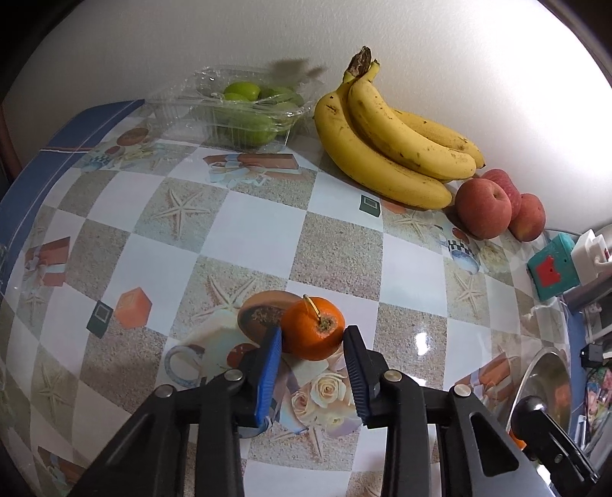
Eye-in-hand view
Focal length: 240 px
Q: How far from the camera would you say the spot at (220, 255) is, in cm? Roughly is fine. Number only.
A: 16
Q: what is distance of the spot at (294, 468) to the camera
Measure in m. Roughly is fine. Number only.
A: 0.11
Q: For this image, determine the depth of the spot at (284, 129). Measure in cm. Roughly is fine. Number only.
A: 20
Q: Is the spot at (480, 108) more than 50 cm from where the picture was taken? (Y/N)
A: N
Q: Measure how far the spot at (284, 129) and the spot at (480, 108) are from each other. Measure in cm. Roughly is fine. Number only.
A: 29
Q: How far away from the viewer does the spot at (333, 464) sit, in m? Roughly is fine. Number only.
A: 0.11
